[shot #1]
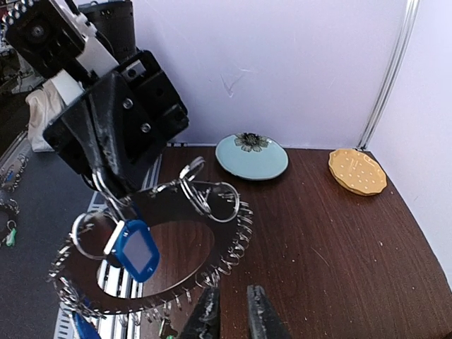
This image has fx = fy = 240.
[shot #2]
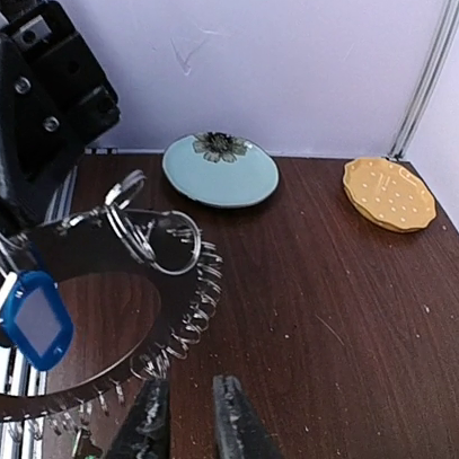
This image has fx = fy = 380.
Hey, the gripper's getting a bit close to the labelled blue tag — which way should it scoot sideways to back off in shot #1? right
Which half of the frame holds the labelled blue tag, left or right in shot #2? left
